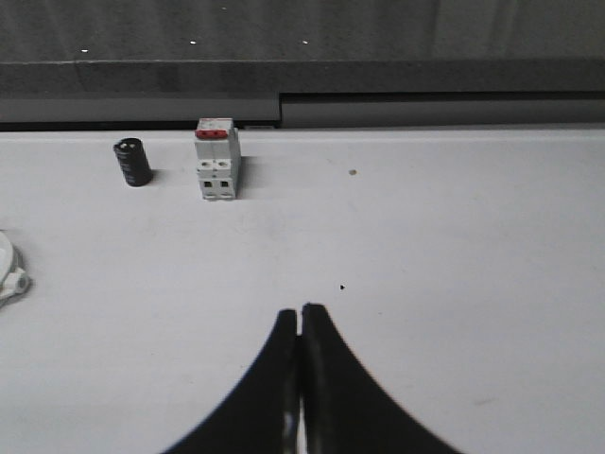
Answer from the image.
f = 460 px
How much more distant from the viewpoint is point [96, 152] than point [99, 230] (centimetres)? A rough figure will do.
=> 10 cm.
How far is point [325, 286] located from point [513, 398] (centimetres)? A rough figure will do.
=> 17 cm.
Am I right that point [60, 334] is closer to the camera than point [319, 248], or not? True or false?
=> True.
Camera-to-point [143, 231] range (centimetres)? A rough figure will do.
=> 47 cm.
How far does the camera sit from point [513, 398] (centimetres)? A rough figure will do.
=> 34 cm.
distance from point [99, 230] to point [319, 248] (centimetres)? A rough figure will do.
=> 22 cm.
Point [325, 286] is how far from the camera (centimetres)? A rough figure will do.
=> 41 cm.
